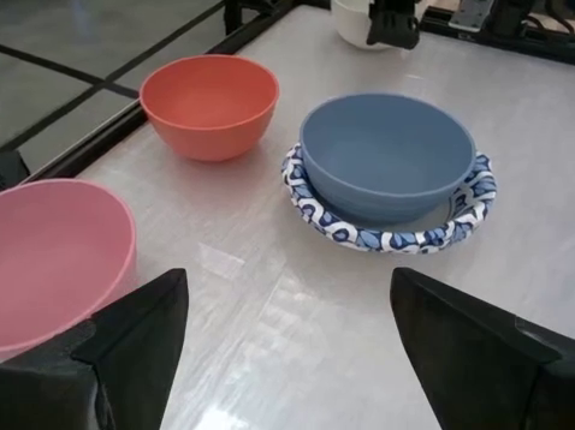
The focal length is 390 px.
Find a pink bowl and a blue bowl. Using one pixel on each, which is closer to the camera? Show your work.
Pink bowl: at (27, 264), depth ≈ 32.9 cm
Blue bowl: at (387, 148), depth ≈ 41.6 cm
Compare the depths: 32.9 < 41.6
Closer to the camera: pink bowl
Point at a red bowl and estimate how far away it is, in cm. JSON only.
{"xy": [208, 95], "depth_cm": 48.6}
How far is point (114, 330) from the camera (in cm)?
6.9
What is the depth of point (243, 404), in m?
0.278
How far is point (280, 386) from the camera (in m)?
0.287
